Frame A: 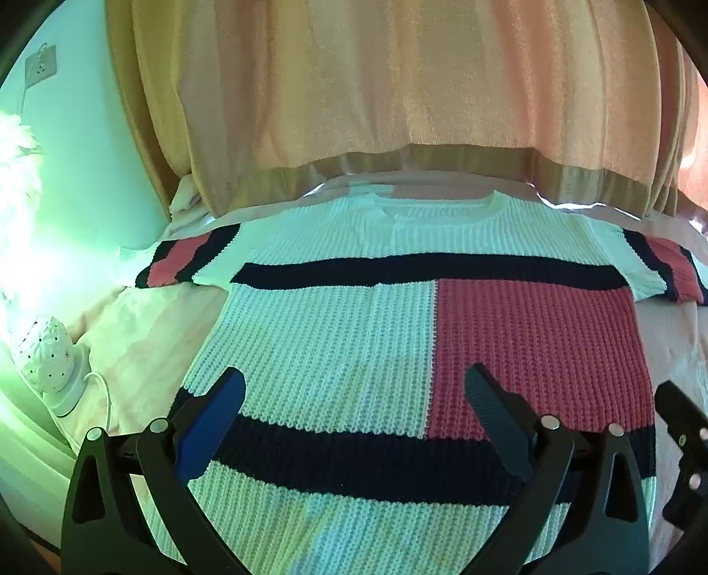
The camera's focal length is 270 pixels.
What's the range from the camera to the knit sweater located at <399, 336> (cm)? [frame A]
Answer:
21.9 cm
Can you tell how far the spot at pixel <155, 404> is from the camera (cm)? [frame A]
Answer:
19.9 cm
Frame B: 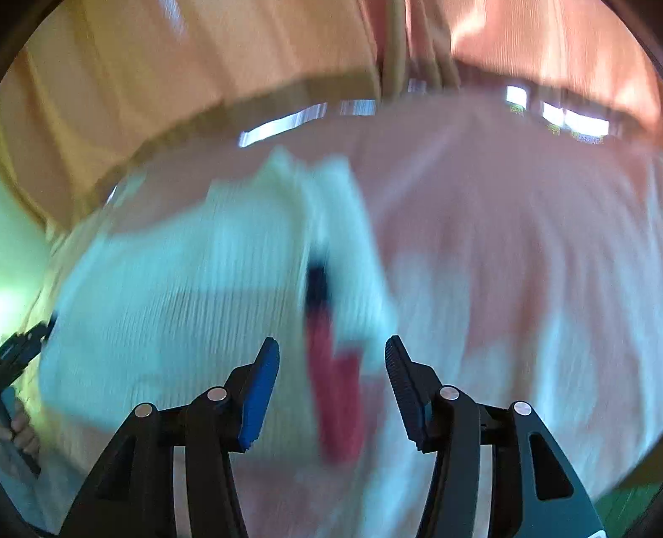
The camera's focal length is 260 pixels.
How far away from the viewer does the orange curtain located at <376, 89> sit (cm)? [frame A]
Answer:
33.3 cm
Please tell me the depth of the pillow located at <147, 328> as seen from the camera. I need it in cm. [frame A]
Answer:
28.6 cm
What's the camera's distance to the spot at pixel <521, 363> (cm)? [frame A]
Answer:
17.5 cm
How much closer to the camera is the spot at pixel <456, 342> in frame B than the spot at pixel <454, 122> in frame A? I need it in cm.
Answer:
20.9 cm
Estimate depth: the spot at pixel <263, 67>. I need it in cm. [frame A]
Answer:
30.5 cm
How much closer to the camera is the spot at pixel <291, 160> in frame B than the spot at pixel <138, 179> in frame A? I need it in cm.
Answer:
11.8 cm
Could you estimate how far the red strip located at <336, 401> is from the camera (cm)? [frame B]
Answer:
14.2 cm
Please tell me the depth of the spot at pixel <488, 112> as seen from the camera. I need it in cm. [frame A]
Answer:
32.7 cm
